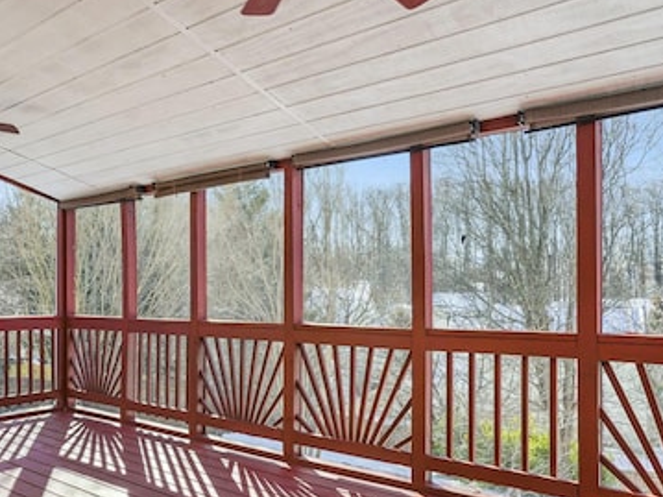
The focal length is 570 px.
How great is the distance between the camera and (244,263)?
24.4 feet

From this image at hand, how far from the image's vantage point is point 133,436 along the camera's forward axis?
463 centimetres

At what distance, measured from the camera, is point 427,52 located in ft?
9.58

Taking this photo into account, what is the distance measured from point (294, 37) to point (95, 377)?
161 inches

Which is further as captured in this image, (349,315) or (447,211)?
(349,315)

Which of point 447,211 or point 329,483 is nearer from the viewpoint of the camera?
point 329,483

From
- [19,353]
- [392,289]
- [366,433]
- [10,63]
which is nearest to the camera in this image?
[10,63]

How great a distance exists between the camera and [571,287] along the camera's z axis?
16.2 ft

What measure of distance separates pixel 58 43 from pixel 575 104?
2.77 m

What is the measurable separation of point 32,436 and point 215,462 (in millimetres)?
1755

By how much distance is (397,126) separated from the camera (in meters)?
3.73

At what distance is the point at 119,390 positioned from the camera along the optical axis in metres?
5.18

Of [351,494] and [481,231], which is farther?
[481,231]

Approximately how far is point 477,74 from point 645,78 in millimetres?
762

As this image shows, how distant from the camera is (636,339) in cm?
321

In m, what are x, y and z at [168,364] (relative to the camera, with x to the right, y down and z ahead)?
(-1.49, 1.06, 4.96)

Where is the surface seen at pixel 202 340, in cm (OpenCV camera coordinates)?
(-111, 79, 472)

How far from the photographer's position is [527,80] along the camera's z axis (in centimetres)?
315

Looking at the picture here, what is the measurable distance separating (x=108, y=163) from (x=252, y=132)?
1.53m

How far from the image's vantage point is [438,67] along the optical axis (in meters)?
3.05

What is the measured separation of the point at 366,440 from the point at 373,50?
8.11ft

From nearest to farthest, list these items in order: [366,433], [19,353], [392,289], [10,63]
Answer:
1. [10,63]
2. [366,433]
3. [19,353]
4. [392,289]

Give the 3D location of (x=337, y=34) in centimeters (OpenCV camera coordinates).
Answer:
(0, -99, 279)
